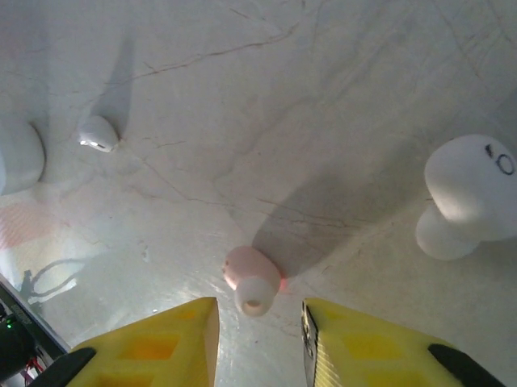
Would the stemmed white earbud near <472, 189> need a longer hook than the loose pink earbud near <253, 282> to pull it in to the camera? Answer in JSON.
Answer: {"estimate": "no"}
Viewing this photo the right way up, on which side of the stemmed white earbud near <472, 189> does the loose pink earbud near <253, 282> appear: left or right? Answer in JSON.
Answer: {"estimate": "left"}
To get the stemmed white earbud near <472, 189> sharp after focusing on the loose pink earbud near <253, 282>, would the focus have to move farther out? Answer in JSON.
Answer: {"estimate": "no"}
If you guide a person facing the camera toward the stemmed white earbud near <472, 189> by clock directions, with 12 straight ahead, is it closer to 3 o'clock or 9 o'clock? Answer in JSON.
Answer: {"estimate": "9 o'clock"}
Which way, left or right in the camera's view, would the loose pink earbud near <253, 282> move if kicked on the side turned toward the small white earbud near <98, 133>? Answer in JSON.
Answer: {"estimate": "right"}
